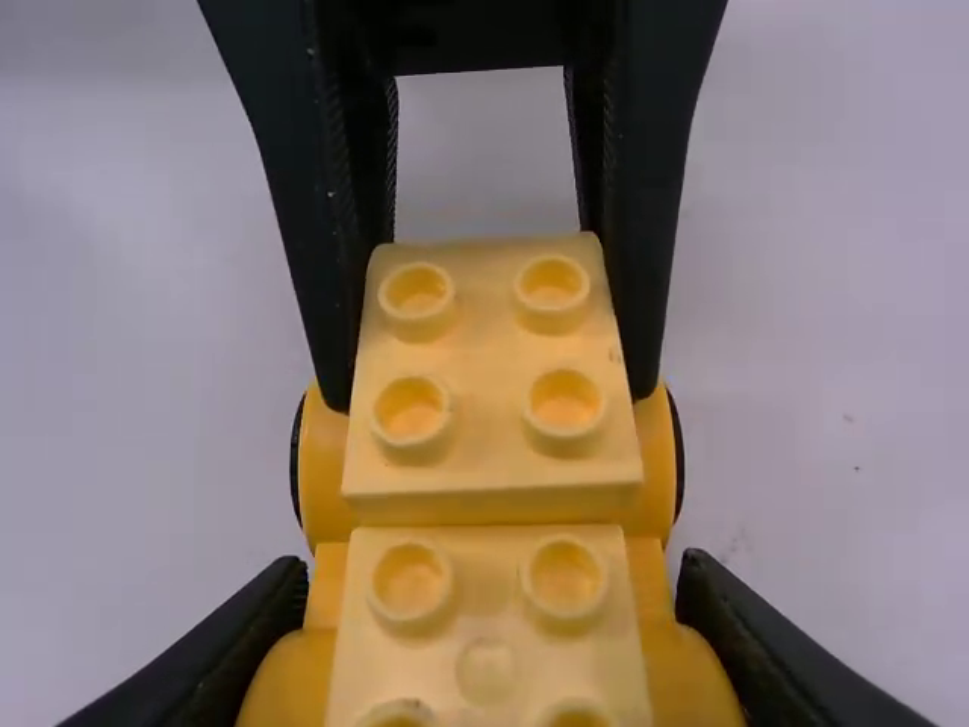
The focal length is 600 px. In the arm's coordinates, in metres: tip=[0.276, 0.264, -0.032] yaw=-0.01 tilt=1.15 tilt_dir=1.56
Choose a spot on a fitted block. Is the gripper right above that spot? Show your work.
Fitted block: pixel (482, 627)
Where the gripper would land: (490, 588)
Error right in the image ≈ -0.001 m
Error up in the image ≈ -0.017 m
Image right, in the arm's axes = (cos(yaw), sin(yaw)) = (cos(-0.01), sin(-0.01)) = (1.000, -0.010)
Image up, in the arm's axes = (-sin(yaw), cos(yaw)) = (0.010, 1.000)
Move = error right · image right + error up · image up = -0.001 · (1.000, -0.010) + (-0.017) · (0.010, 1.000) = (-0.001, -0.017) m
Target = tip + move = (0.276, 0.264) + (-0.001, -0.017) = (0.275, 0.247) m
Distance to move = √((-0.001)² + (-0.017)²) = 0.017 m
Lined up (within 0.02 m)? 0.017 < 0.02, so yes
